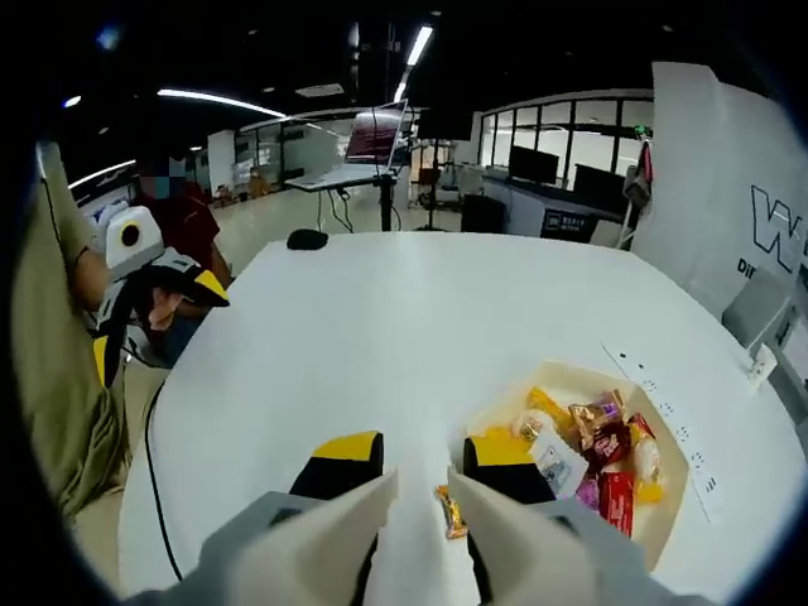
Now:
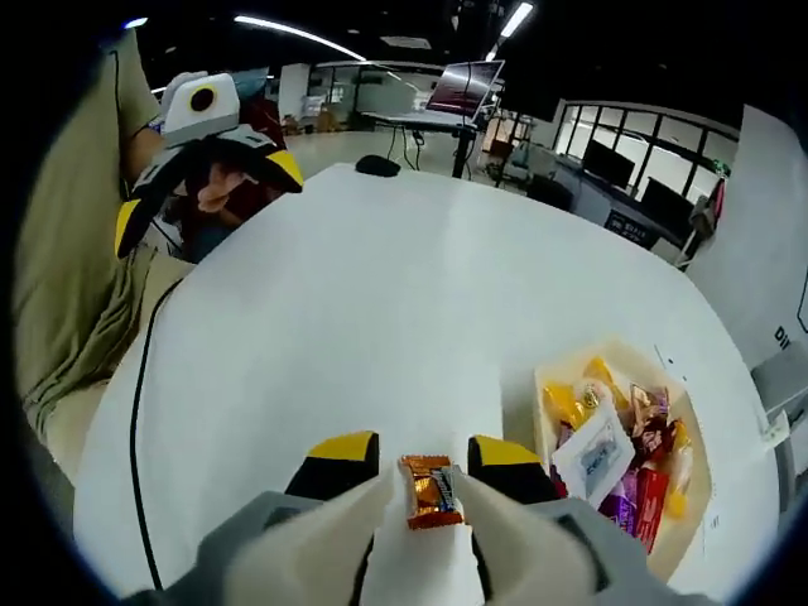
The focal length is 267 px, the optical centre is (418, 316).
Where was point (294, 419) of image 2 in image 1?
hidden
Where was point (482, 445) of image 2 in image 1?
on the gripper
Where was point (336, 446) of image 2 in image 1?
on the gripper
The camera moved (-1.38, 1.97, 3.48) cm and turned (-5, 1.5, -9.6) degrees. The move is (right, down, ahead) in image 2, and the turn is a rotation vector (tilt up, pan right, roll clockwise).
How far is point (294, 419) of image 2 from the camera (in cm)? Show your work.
In image 1: hidden, so can't triangulate
Depth ≈ 14.4 cm
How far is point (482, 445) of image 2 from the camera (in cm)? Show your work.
In image 1: it moves with the camera, so can't triangulate
Depth ≈ 9.5 cm
